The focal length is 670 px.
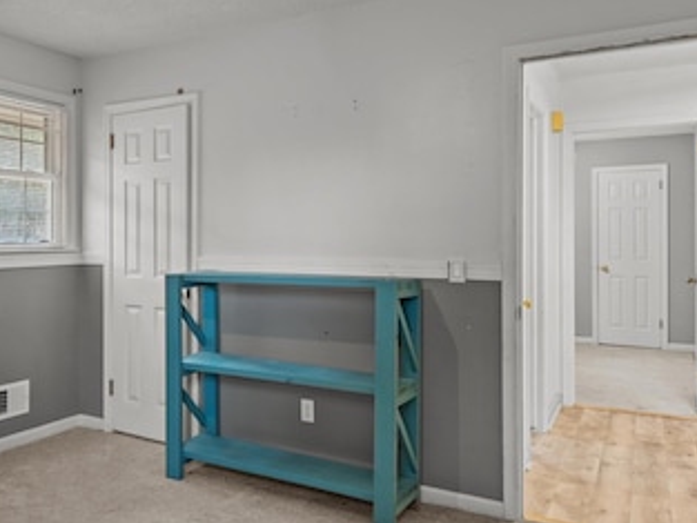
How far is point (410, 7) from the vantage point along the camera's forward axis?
11.4ft

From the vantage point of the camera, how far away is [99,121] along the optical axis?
426 cm

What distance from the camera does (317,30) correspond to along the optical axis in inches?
144

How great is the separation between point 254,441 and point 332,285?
3.71ft

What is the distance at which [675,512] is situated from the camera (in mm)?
3502

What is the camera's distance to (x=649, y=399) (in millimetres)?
5893

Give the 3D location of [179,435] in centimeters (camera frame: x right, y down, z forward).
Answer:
(-91, 93, 350)

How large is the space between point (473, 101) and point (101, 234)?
8.09ft

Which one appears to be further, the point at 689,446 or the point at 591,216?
the point at 591,216

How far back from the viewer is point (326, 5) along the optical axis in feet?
11.8

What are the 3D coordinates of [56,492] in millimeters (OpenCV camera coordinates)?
(-1464, 1165, 3185)

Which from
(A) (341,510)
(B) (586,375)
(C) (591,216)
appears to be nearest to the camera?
(A) (341,510)

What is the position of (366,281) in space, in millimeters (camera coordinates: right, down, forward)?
(61, 91, 3166)

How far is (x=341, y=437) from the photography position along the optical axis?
143 inches

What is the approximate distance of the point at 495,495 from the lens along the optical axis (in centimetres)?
333

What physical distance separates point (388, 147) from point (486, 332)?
1.03 m

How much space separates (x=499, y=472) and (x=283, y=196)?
5.78ft

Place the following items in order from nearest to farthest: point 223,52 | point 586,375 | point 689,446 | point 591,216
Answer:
point 223,52
point 689,446
point 586,375
point 591,216

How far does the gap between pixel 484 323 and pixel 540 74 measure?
206 cm

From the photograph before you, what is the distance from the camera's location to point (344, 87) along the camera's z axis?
3614mm

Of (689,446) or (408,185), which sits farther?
(689,446)

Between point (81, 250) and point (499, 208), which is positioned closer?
point (499, 208)

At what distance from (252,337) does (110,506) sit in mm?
1202
